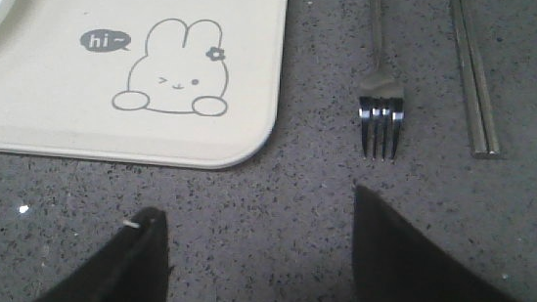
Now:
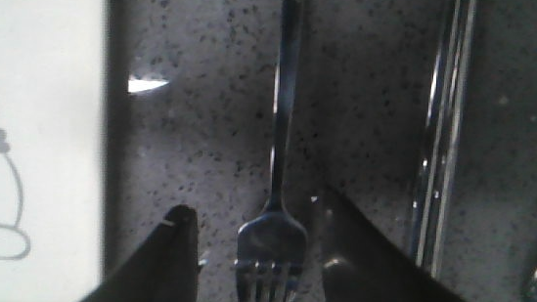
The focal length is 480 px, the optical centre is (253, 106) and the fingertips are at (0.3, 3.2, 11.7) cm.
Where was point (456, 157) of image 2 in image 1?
[481, 59]
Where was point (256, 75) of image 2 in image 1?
[359, 29]
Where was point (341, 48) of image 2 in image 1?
[402, 18]
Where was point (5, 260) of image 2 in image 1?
[210, 116]
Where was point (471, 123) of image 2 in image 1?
[485, 48]
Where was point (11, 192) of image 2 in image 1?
[221, 78]
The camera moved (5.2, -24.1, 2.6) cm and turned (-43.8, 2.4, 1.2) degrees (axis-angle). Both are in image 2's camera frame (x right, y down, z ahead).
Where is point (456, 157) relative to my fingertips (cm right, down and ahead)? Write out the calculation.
In image 1: (481, 59)
Lens distortion: small
Corrected for the turn = (481, 59) rotated by (43.8, -2.4, -1.2) degrees = (561, -454)
Disparity in y = -454 - 157 = -611 px
Pixels from centre = -454 - 106 = -560 px
Depth = (focal length · move down - pixels from centre · move ahead) / disparity = (480 · (-24.1) - (-560) · 2.6) / (-611) = (-11568 - (-1456)) / (-611) = -10112 / (-611) = 16.5 cm
Right of the camera = (x - centre x) · depth / focal length = (456 - 253) · 16.5 / 480 = 7.0 cm
Down from the camera = (y - centre y) · depth / focal length = (157 - 106) · 16.5 / 480 = 1.8 cm
From the fingertips = (right, down, depth) - fingertips = (7.0, 1.8, 16.5) - (0.3, 3.2, 11.7) = (6.7, -1.4, 4.8) cm
Between the fingers? no
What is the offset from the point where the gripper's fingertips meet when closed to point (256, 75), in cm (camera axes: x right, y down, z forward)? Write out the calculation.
In image 1: (359, 29)
Lens distortion: small
Corrected for the turn = (359, 29) rotated by (43.8, -2.4, -1.2) degrees = (389, -528)
Disparity in y = -528 - 75 = -603 px
Pixels from centre = -528 - 106 = -634 px
Depth = (focal length · move down - pixels from centre · move ahead) / disparity = (480 · (-24.1) - (-634) · 2.6) / (-603) = (-11568 - (-1648.4)) / (-603) = -9919.6 / (-603) = 16.5 cm
Right of the camera = (x - centre x) · depth / focal length = (256 - 253) · 16.5 / 480 = 0.1 cm
Down from the camera = (y - centre y) · depth / focal length = (75 - 106) · 16.5 / 480 = -1.1 cm
From the fingertips = (right, down, depth) - fingertips = (0.1, -1.1, 16.5) - (0.3, 3.2, 11.7) = (-0.2, -4.3, 4.8) cm
Between the fingers? no
